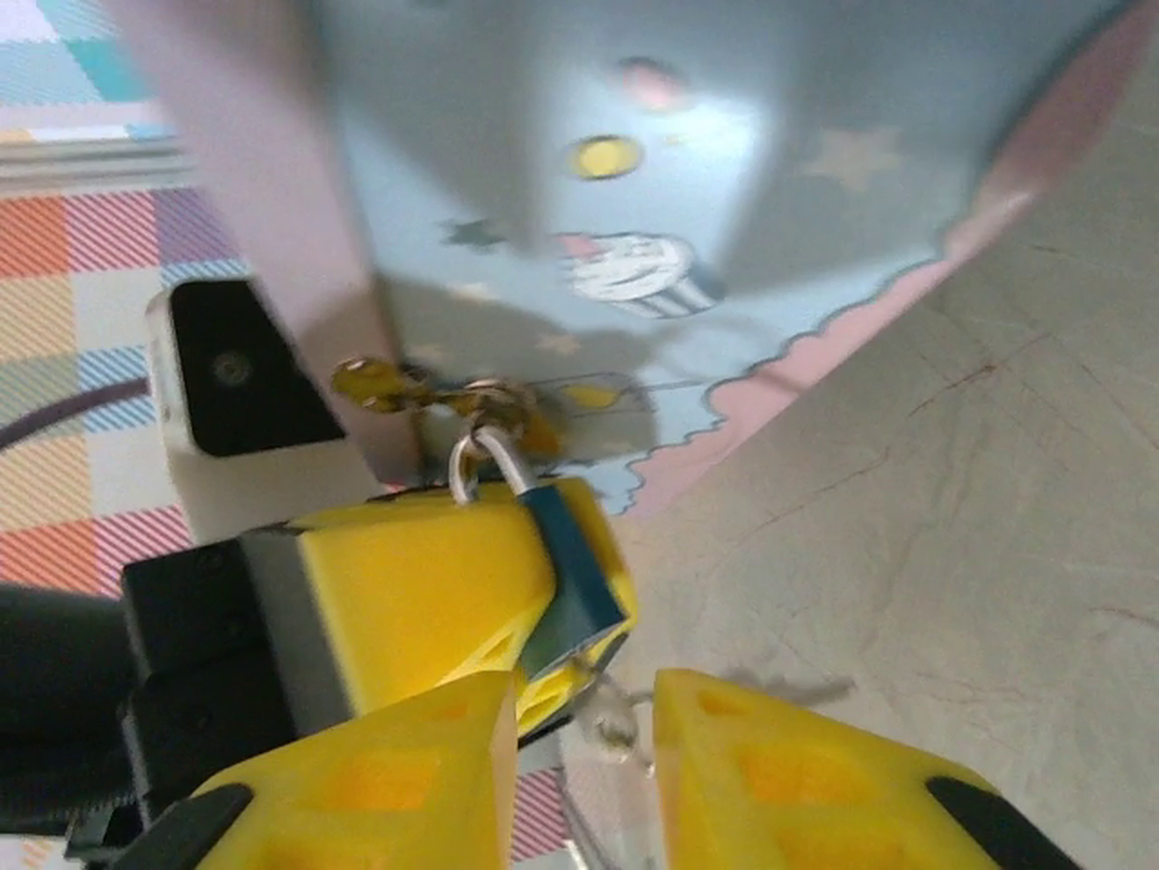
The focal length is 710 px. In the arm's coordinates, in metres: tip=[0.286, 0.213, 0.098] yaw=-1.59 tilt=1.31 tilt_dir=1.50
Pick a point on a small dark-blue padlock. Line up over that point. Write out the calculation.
Small dark-blue padlock: at (573, 571)
Where the gripper would land: (1115, 591)
Offset right in the picture ≈ -0.016 m
Offset up in the picture ≈ 0.011 m
Picture right, in the arm's axes = (cos(yaw), sin(yaw)) = (cos(-1.59), sin(-1.59)) = (-0.019, -1.000)
Picture up, in the arm's axes = (-sin(yaw), cos(yaw)) = (1.000, -0.019)
Move = offset right * picture right + offset up * picture up = -0.016 * (-0.019, -1.000) + 0.011 * (1.000, -0.019) = (0.011, 0.016) m
Target = tip + move = (0.286, 0.213) + (0.011, 0.016) = (0.297, 0.229) m
Length of the move = sqrt(0.011^2 + 0.016^2) = 0.019 m
Already lined up (within 0.02 m)? 0.019 < 0.02, so yes
